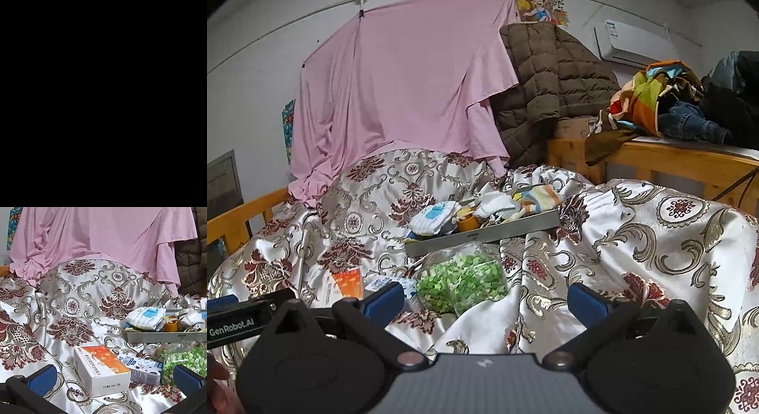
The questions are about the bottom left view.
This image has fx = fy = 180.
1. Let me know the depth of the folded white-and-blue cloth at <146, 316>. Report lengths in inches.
about 22.1 inches
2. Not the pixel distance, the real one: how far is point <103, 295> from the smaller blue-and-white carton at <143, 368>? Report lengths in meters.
about 0.470 meters
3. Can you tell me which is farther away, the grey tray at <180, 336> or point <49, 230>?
point <49, 230>
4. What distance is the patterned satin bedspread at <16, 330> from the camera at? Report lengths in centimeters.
about 32.8 centimeters
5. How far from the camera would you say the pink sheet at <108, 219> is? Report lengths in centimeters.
about 115.6 centimeters
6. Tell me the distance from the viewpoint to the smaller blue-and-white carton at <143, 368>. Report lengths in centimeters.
about 35.9 centimeters
